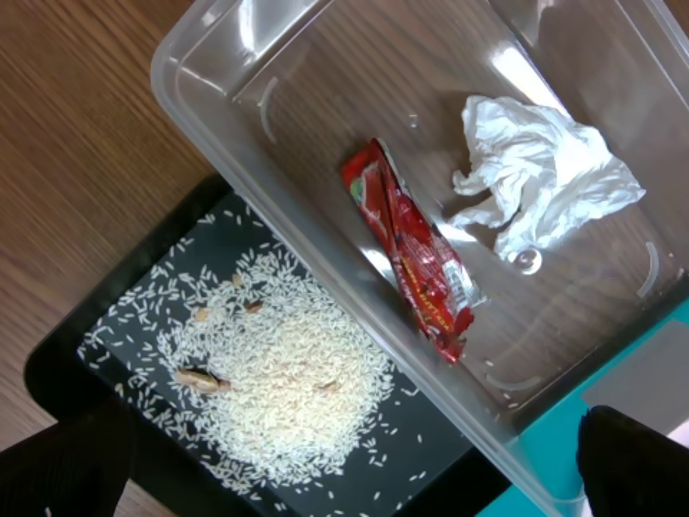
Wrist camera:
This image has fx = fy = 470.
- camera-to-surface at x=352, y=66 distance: 28.1 centimeters
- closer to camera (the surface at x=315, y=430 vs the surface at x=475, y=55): The surface at x=475, y=55
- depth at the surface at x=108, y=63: 27.9 centimeters
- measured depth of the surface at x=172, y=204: 29.6 centimeters
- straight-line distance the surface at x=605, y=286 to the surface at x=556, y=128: 12.6 centimeters
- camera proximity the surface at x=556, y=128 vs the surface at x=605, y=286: The surface at x=556, y=128
